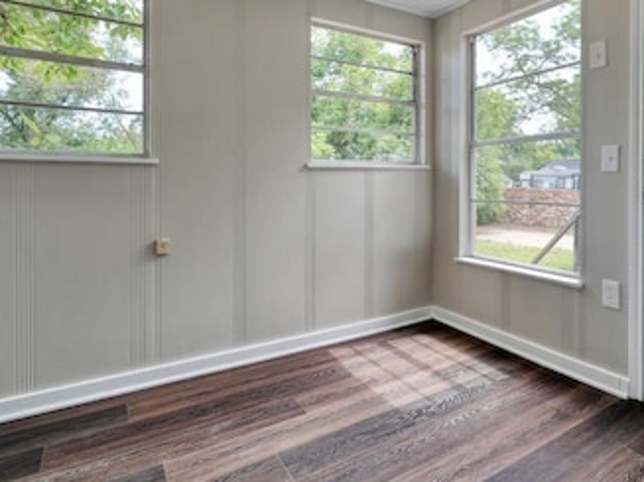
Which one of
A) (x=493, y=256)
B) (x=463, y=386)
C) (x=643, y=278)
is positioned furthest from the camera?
(x=493, y=256)

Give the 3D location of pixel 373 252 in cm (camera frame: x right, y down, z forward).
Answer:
(40, 6, 305)

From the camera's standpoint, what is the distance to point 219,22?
2416mm

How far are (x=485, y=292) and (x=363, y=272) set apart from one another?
2.68 feet

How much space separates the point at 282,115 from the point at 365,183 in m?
0.71

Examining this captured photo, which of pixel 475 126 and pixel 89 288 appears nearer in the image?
pixel 89 288

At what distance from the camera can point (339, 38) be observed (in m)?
2.79

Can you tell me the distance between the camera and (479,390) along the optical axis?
7.29ft

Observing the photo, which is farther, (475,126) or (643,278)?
(475,126)

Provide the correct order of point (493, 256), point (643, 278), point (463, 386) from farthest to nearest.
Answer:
1. point (493, 256)
2. point (463, 386)
3. point (643, 278)

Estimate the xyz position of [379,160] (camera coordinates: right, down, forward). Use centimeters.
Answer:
(44, -59, 304)

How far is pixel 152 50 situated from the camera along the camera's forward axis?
2308 millimetres

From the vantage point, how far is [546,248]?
244cm

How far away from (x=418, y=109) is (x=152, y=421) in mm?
2427

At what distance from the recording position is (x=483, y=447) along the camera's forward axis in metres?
1.79

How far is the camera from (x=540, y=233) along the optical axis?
8.09 ft

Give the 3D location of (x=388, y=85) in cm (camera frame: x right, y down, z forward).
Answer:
(51, -112, 299)

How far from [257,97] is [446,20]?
1.48m

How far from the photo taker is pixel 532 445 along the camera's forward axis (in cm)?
176

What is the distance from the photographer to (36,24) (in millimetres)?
2166

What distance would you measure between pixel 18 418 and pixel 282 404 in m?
1.12

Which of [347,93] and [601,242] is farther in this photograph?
[347,93]

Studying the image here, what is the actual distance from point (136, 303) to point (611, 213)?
240 cm
